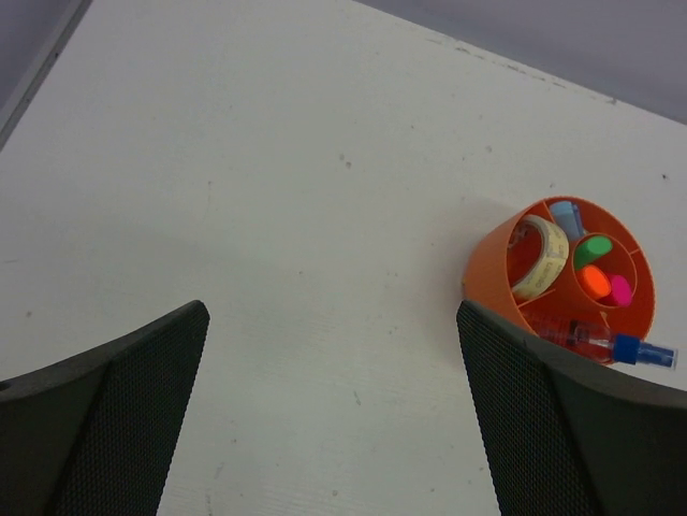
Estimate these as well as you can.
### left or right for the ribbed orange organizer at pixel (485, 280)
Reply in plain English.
The ribbed orange organizer? right.

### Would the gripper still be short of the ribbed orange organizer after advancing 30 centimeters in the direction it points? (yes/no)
No.

